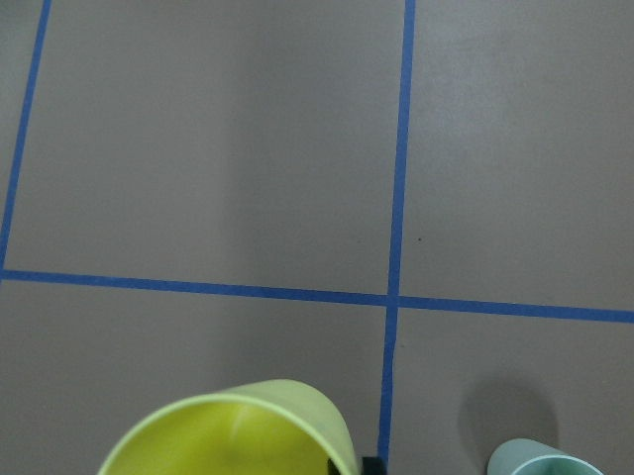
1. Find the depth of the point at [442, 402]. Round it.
38 centimetres, roughly.
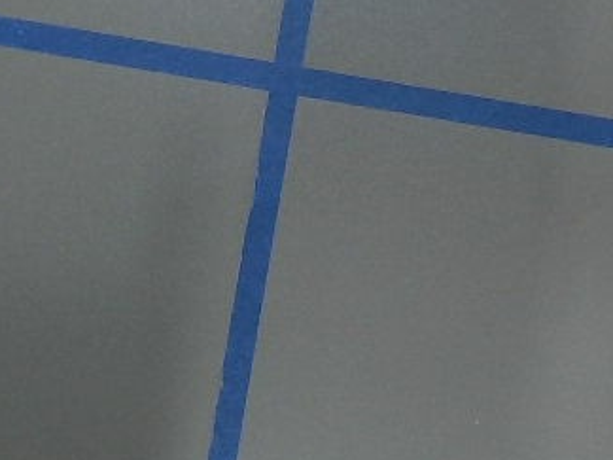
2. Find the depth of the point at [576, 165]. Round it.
31 centimetres, roughly.
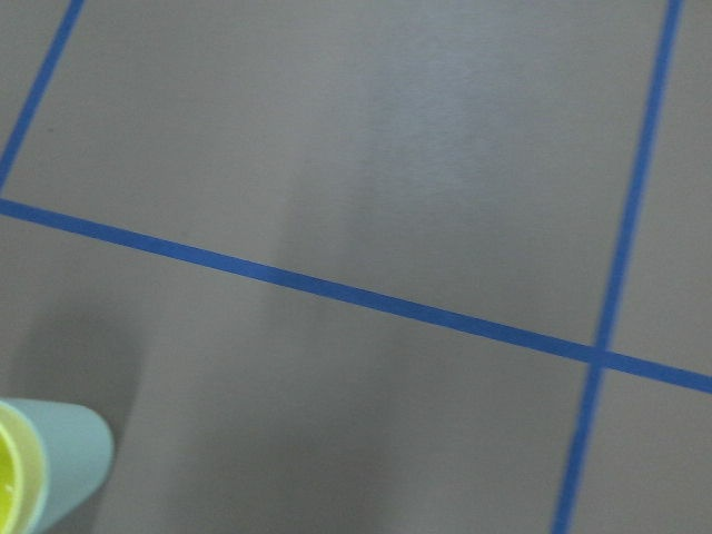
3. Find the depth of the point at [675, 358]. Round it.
31 centimetres, roughly.
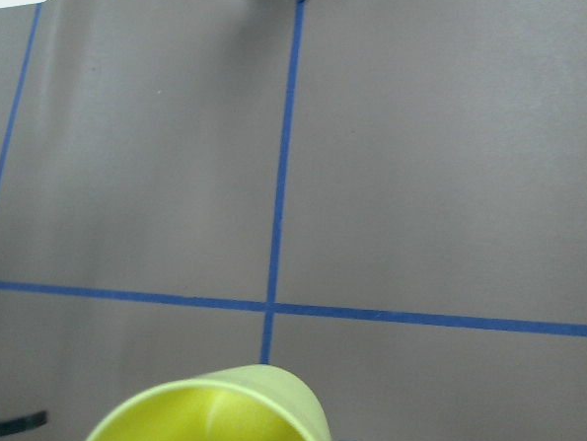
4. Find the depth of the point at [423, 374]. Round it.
41 centimetres, roughly.
